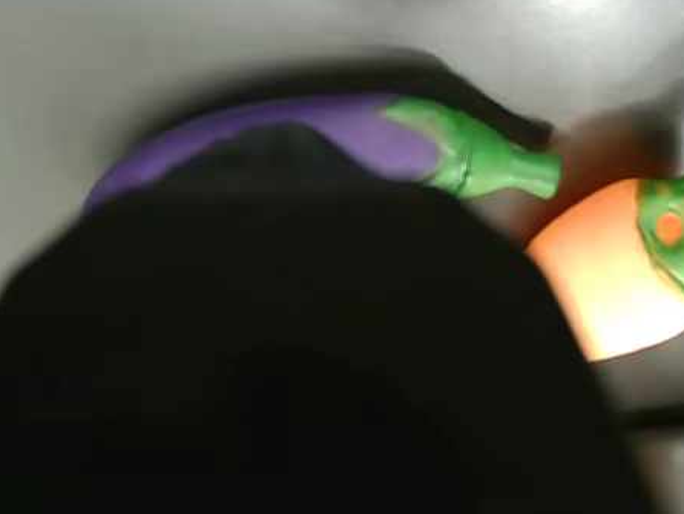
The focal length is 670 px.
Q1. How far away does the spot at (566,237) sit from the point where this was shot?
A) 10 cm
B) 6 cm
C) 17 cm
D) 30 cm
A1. C)

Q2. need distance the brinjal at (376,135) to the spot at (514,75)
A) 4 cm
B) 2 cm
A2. A)

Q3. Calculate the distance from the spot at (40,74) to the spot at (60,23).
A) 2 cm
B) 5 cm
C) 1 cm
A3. A)

